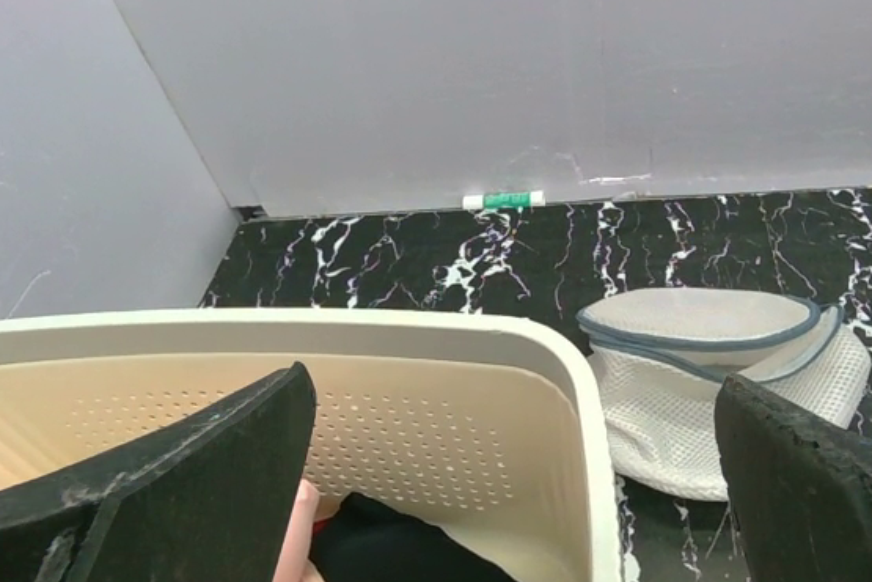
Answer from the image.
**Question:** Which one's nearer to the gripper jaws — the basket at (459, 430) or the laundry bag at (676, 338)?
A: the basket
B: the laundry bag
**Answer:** A

